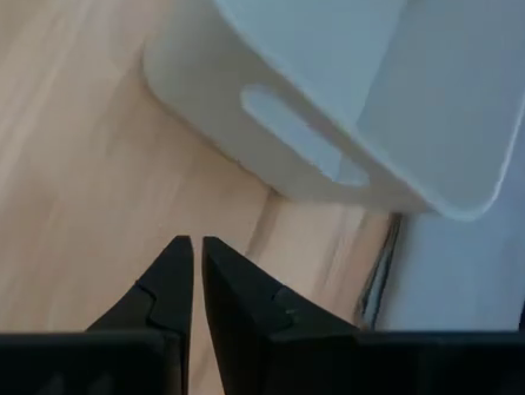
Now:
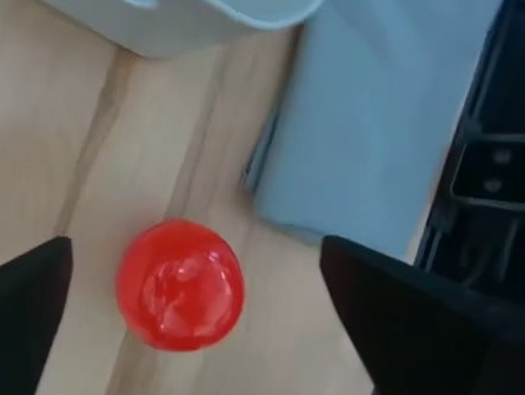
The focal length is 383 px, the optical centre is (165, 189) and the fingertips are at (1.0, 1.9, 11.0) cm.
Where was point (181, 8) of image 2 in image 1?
[385, 191]
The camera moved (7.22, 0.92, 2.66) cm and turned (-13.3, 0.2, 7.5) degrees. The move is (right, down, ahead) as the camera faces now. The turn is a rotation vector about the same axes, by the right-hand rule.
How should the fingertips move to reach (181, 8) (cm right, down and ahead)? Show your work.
Same point in image 1: (385, 191)
Lens distortion: small
Corrected for the turn = (385, 191) rotated by (13.3, -0.2, -7.5) degrees = (383, 71)
Disparity in x = 383 − 181 = 202 px
Pixels from centre = 383 − 165 = 218 px
Depth = (focal length × move right − pixels from centre × move ahead) ÷ disparity = (383 × 7.22 − 218 × 2.66) ÷ 202 = (2765.26 − 579.88) ÷ 202 = 2185.38 ÷ 202 = 10.8 cm
Right of the camera = (x − centre x) × depth ÷ focal length = (181 − 165) × 10.8 ÷ 383 = 0.5 cm
Down from the camera = (y − centre y) × depth ÷ focal length = (8 − 189) × 10.8 ÷ 383 = -5.1 cm
Offset = (right, down, depth) − fingertips = (0.5, -5.1, 10.8) − (1.0, 1.9, 11.0) = (-0.5, -7.0, -0.2) cm
Between the fingers? no
